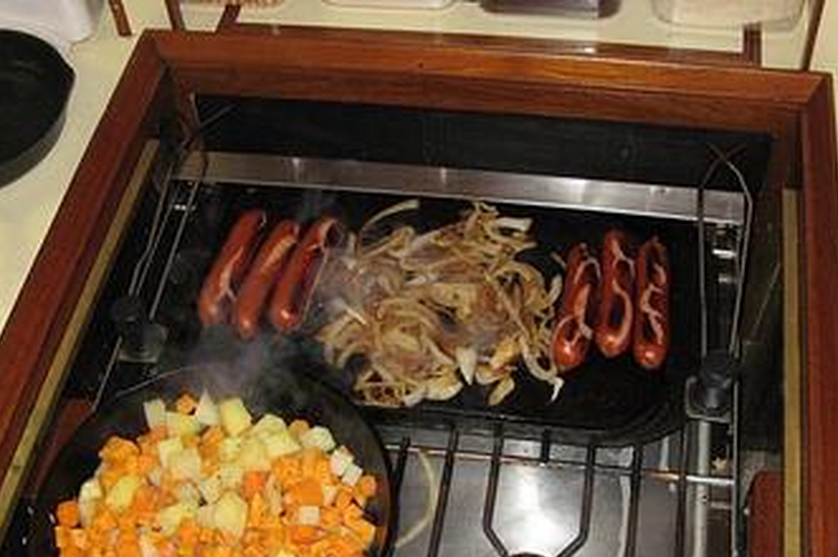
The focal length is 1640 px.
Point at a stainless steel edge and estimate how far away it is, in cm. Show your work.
Position in the image: (467, 183)
Opposite edges: (183, 163), (740, 208)
Size in pixels = √((740 − 183)² + (208 − 163)²) = 559 px
Physical size ≈ 49.0 cm
Distance from the camera = focal length × physical size ÷ size in pixels = 1640 × 49.0 ÷ 559 = 143.8 cm
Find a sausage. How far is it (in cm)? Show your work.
Position in the image: (651, 305)
Opposite edges: (651, 368), (654, 239)
Size in pixels = √((654 − 651)² + (368 − 239)²) = 129 px
Physical size ≈ 10.5 cm
Distance from the camera = focal length × physical size ÷ size in pixels = 1640 × 10.5 ÷ 129 = 133.5 cm
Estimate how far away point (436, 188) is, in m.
1.447
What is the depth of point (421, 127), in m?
1.424
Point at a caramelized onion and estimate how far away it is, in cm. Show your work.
Position in the image: (441, 310)
Opposite edges: (327, 320), (560, 292)
Size in pixels = √((560 − 327)² + (320 − 292)²) = 235 px
Physical size ≈ 19.4 cm
Distance from the camera = focal length × physical size ÷ size in pixels = 1640 × 19.4 ÷ 235 = 135.4 cm
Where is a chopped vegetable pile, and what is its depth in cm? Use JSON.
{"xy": [216, 540], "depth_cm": 123.8}
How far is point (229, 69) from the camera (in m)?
1.398
